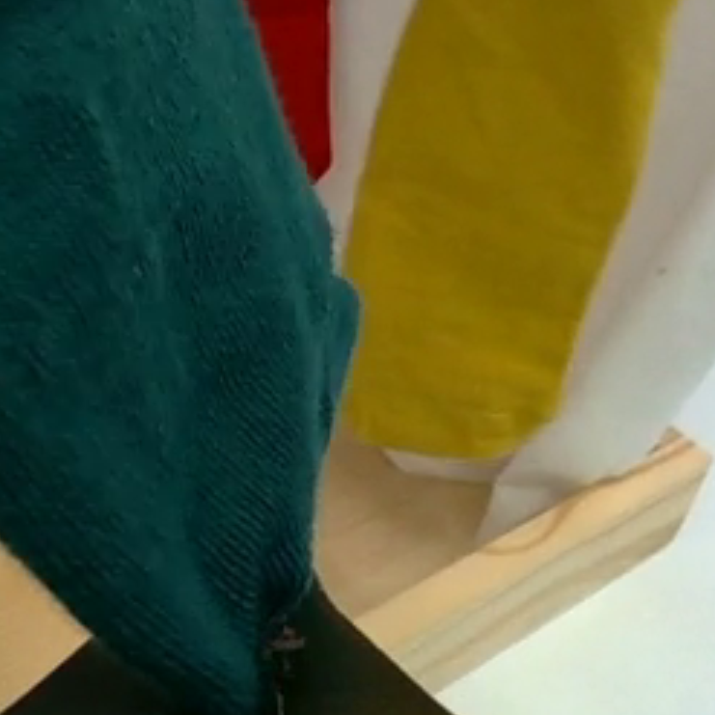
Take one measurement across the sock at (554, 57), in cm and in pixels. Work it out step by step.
Physical size ≈ 6.9 cm
Endpoints: (416, 8), (656, 94)
Apparent size = √((656 − 416)² + (94 − 8)²) = 255 px
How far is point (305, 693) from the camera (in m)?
0.09
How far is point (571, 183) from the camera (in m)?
0.32
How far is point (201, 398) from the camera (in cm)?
10.3
